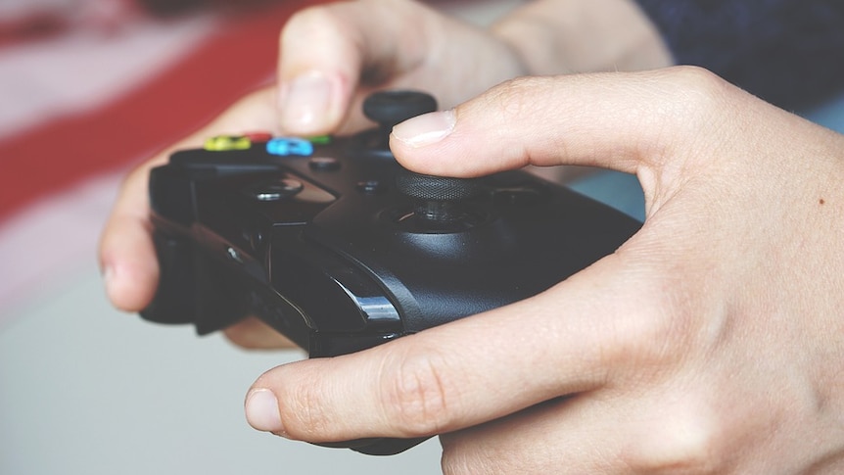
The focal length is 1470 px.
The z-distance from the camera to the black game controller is 26.3 cm.
